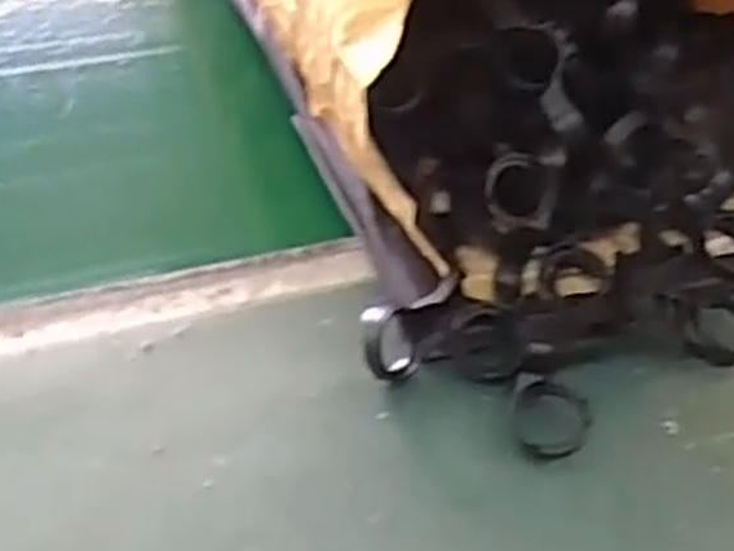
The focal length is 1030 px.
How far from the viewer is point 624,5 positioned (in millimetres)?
594

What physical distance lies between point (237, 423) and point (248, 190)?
0.278m

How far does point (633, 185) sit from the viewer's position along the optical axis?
62.3cm

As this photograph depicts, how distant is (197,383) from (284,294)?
0.084 m

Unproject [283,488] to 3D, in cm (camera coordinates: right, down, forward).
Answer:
(-4.2, 10.6, 51.0)

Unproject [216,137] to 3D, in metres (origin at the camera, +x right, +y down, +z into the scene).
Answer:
(-0.117, -0.107, 0.799)

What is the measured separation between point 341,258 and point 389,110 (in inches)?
3.91

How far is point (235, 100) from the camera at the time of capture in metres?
0.852

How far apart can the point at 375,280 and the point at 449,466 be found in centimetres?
14.0

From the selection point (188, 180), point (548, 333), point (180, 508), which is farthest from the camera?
point (188, 180)

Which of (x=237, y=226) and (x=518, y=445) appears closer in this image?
(x=518, y=445)

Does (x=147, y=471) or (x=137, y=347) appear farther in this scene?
(x=137, y=347)

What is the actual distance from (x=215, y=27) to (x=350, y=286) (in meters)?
0.390

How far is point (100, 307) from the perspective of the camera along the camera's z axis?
0.588 m

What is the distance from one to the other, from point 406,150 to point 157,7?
1.137 ft

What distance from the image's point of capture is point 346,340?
585mm

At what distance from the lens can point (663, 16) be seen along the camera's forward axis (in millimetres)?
660

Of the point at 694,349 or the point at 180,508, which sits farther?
the point at 694,349

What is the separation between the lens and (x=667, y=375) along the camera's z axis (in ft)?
1.934

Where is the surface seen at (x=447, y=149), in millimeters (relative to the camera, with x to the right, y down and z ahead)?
(48, -75, 608)

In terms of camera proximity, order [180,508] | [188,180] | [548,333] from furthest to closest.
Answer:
[188,180]
[548,333]
[180,508]

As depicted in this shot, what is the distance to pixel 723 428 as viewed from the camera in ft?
1.847

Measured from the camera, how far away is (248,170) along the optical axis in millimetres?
792
